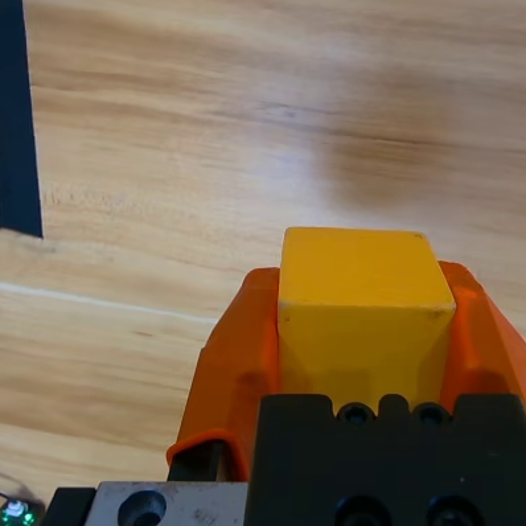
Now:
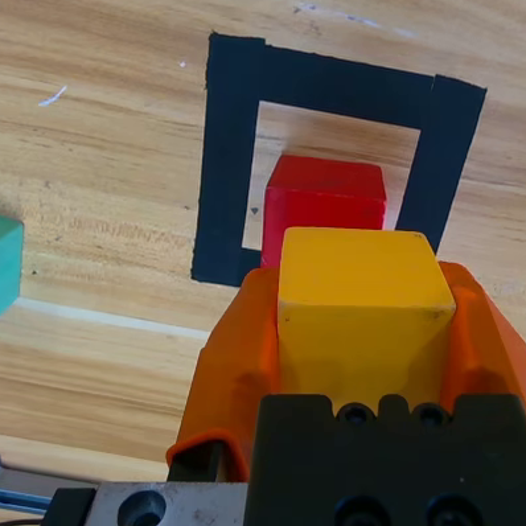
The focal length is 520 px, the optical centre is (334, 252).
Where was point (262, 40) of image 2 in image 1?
out of view
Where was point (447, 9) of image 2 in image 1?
out of view
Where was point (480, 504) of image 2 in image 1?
on the gripper
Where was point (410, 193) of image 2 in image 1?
out of view
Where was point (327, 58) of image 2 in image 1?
out of view
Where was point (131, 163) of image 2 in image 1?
out of view
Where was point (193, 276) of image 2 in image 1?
out of view
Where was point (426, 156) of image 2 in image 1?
out of view
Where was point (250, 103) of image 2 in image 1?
out of view
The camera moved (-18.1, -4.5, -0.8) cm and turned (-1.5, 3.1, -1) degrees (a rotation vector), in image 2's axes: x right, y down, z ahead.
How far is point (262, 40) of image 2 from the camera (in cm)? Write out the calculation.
Same point in image 1: out of view, so can't triangulate
Estimated depth: about 18.6 cm
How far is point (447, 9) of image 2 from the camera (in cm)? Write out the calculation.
Same point in image 1: out of view, so can't triangulate
Estimated depth: about 17.9 cm
